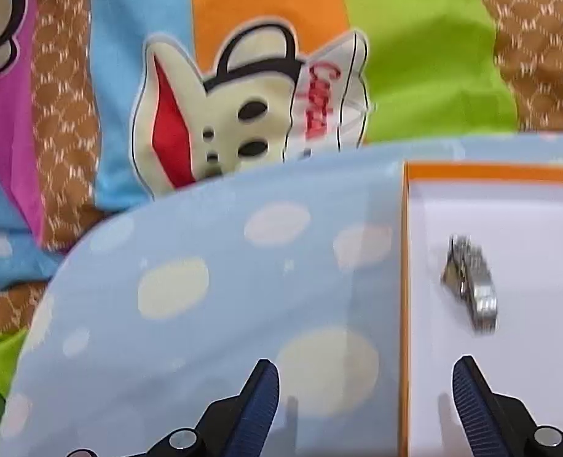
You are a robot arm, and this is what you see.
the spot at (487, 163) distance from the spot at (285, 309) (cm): 15.4
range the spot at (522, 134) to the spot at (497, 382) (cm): 25.6
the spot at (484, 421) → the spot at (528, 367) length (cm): 8.4
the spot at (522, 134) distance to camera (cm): 29.0
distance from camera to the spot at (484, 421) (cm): 7.6
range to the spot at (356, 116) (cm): 31.5
